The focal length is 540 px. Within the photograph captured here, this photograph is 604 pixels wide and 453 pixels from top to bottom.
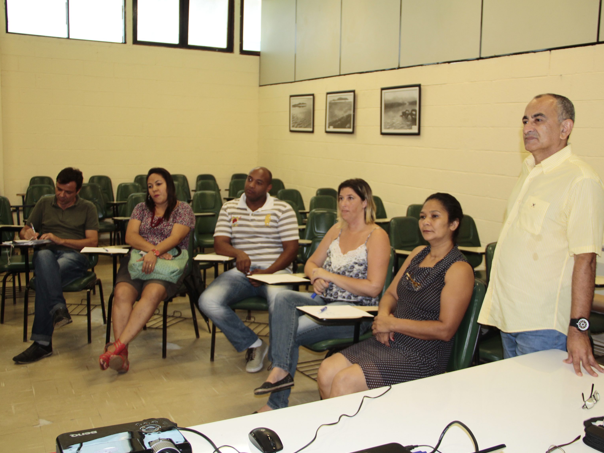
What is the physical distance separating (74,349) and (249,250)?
4.57 feet

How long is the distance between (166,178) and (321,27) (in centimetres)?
428

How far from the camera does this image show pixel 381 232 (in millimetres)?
2900

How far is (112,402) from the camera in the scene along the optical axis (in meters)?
3.00

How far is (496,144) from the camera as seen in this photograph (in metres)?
4.60

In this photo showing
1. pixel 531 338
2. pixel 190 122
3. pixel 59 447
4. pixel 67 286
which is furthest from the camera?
pixel 190 122

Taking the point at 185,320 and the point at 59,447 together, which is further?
the point at 185,320

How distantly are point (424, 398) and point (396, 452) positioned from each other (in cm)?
41

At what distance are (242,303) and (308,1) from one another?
5.43 metres

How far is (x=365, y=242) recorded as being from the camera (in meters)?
2.92

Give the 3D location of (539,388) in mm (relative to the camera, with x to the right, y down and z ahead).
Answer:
(723, 494, 1625)

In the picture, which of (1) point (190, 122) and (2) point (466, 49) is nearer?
(2) point (466, 49)

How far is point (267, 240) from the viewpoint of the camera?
12.3ft

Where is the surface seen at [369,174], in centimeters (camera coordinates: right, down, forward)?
(79, -61, 631)

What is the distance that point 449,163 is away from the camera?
16.8ft

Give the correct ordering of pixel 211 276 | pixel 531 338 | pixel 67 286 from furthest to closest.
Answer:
pixel 211 276, pixel 67 286, pixel 531 338

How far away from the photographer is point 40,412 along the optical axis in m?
2.86

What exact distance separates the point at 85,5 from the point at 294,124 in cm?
337

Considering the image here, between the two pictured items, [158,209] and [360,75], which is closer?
[158,209]

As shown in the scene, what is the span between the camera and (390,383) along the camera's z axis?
2.17 metres

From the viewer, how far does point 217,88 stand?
8.71 metres

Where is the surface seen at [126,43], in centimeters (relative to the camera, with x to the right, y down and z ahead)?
(-259, -271, 801)

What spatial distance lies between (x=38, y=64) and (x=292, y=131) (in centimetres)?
363
